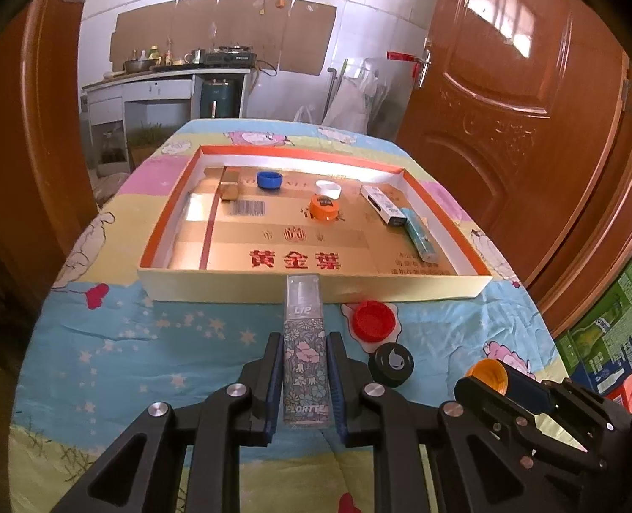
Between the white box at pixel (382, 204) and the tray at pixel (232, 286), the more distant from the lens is the white box.
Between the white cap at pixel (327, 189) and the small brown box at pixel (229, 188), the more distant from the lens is the white cap.
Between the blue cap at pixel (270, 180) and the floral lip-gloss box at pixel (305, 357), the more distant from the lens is the blue cap.
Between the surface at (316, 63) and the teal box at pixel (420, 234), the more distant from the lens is the surface at (316, 63).
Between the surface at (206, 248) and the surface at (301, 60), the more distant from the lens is the surface at (301, 60).
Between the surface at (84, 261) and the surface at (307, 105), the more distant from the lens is the surface at (307, 105).
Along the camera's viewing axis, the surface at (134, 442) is 2 inches out.
